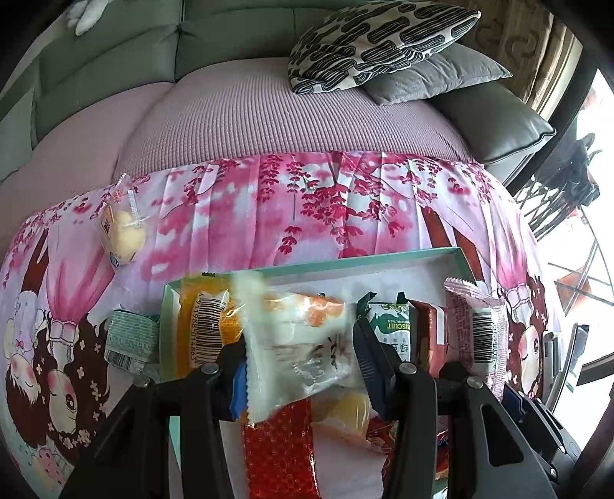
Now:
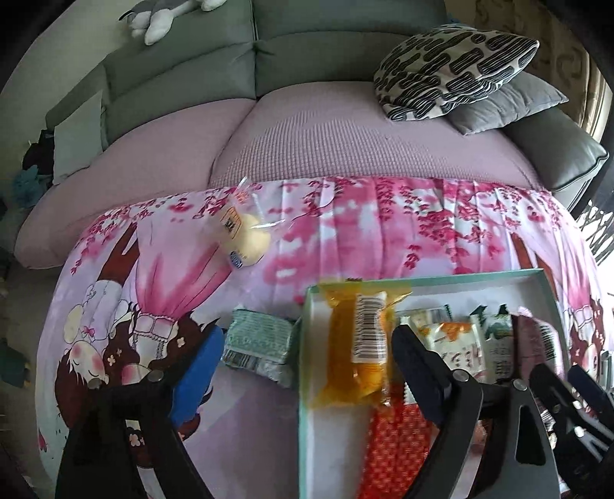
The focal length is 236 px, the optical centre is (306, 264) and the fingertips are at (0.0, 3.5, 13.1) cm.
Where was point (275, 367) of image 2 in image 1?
[143, 366]
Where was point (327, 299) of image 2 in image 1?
[180, 295]
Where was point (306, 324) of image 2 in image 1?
[165, 322]
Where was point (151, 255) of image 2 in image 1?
[57, 261]
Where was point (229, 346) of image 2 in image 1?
[109, 346]
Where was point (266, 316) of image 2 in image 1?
[135, 316]
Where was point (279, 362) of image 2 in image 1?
[145, 361]
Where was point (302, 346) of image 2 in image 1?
[160, 345]
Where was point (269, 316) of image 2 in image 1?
[138, 315]
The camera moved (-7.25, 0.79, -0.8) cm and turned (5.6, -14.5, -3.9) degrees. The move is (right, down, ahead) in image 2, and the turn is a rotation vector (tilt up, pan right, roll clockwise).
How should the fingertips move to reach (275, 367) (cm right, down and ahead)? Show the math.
Same point in image 1: (143, 366)
Lens distortion: too large to triangulate
Depth ≈ 17.1 cm
Right of the camera ≈ -2.4 cm
Down from the camera ≈ 8.1 cm
From the fingertips = (right, down, depth) − fingertips = (-2.4, 8.1, 17.1) − (0.0, 3.5, 13.1) = (-2.4, 4.6, 4.0) cm
Is that point where the fingertips would close? no
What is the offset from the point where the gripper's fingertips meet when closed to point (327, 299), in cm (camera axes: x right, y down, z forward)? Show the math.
Same point in image 1: (180, 295)
Lens distortion: too large to triangulate
Depth ≈ 18.9 cm
Right of the camera = (x − centre x) × depth / focal length = (327 − 306) × 18.9 / 236 = 1.7 cm
Down from the camera = (y − centre y) × depth / focal length = (299 − 264) × 18.9 / 236 = 2.8 cm
From the fingertips = (right, down, depth) − fingertips = (1.7, 2.8, 18.9) − (0.0, 3.5, 13.1) = (1.7, -0.7, 5.8) cm
Is that point where the fingertips would close? no
